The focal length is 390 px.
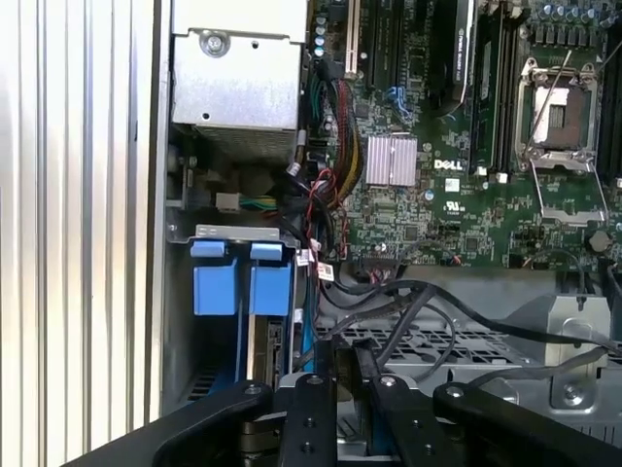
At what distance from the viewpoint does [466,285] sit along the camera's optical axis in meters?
0.369

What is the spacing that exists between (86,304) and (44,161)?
133mm

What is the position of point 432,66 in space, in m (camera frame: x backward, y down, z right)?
(-0.323, -0.145, 0.103)

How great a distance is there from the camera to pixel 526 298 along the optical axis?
0.373 metres

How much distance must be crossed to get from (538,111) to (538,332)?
20.0cm

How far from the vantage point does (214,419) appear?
9.5cm

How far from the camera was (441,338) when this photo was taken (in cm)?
33.5

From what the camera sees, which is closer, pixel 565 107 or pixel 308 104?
pixel 308 104

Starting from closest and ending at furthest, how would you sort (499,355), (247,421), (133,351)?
(247,421) → (499,355) → (133,351)

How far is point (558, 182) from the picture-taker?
357mm

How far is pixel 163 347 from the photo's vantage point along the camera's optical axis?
20.0cm

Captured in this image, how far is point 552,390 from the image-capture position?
11.12 inches

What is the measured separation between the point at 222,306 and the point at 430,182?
0.228 metres

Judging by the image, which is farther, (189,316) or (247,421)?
(189,316)

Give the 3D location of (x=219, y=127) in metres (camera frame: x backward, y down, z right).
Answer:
(-0.195, -0.056, -0.046)

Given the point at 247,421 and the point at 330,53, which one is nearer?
the point at 247,421

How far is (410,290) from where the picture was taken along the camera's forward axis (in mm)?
363

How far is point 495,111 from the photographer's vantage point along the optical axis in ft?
1.046

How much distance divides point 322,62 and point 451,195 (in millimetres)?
165

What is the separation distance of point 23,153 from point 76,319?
0.510 ft

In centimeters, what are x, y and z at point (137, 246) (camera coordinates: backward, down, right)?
(-35.4, 0.7, -15.9)

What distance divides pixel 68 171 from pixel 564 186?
45.6 cm

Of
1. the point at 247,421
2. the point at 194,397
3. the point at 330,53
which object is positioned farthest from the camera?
the point at 330,53
